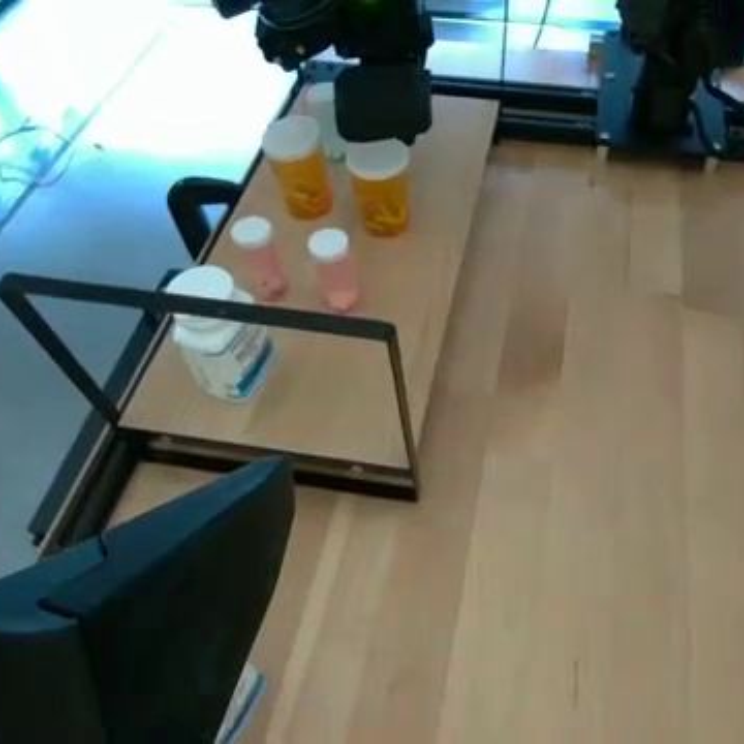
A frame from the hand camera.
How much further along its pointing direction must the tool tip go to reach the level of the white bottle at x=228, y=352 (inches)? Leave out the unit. 11.5
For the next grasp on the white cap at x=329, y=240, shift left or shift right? left
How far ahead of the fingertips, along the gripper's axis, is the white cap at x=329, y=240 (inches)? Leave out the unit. 14.0
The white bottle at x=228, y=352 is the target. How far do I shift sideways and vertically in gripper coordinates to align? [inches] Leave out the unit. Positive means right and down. [-6.3, 2.7]
